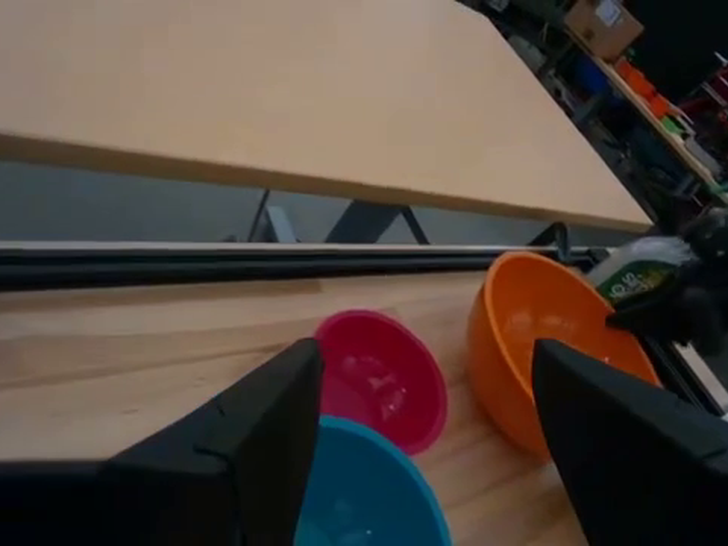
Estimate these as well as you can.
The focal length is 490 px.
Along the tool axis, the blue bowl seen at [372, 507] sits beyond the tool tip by 149 mm.
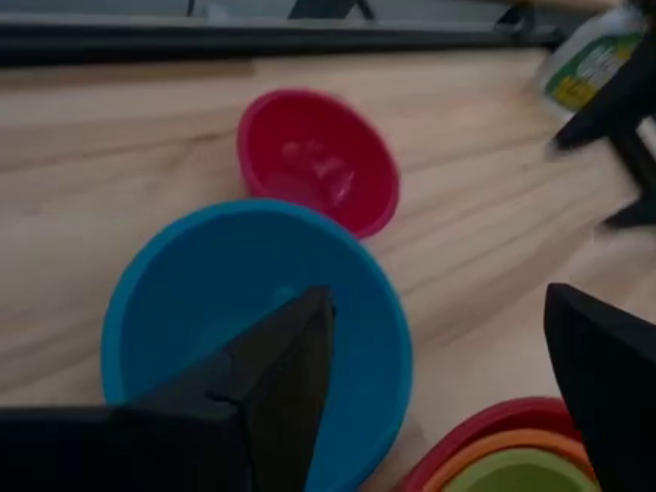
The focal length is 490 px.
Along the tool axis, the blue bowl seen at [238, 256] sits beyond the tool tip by 156 mm.
